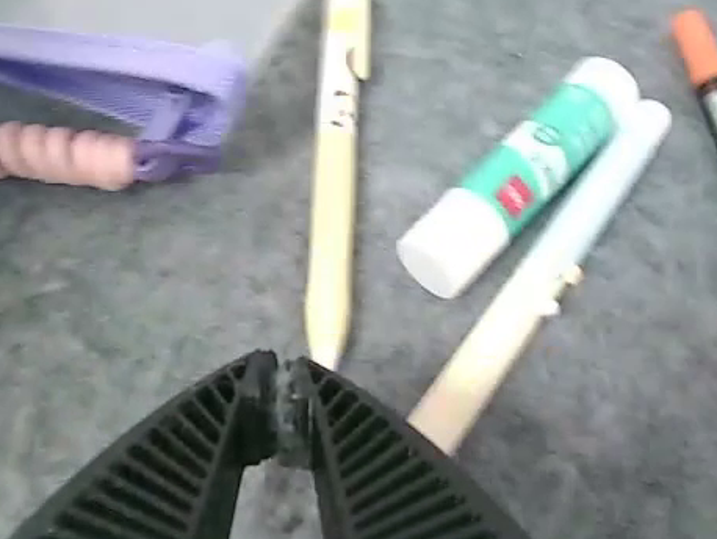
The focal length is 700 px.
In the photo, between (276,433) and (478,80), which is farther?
(478,80)

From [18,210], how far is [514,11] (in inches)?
6.47

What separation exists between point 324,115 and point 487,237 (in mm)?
62

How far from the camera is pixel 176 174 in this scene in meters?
0.199

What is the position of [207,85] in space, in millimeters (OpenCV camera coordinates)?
(-36, -44, 168)

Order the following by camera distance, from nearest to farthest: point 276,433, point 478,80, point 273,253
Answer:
point 276,433 < point 273,253 < point 478,80

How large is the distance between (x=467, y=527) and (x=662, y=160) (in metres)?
0.155

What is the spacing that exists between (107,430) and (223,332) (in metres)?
0.036

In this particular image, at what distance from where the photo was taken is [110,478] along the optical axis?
0.307ft

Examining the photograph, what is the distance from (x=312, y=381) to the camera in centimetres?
12.3

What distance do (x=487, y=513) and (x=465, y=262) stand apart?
3.71 inches

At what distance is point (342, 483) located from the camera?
98 mm

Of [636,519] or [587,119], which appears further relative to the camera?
[587,119]

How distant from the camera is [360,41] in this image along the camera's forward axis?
0.218 m

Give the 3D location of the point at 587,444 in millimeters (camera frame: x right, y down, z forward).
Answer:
(56, 43, 176)

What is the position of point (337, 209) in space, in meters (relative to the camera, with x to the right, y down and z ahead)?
(-0.006, -0.016, 0.191)

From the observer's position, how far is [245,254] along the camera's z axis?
0.192 metres

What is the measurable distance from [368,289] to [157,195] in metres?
0.066

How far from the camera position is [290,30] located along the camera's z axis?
0.735 ft

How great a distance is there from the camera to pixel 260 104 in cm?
21.2

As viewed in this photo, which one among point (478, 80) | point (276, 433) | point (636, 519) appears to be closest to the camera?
point (276, 433)

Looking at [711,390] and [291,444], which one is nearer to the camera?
[291,444]

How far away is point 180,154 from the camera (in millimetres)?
190
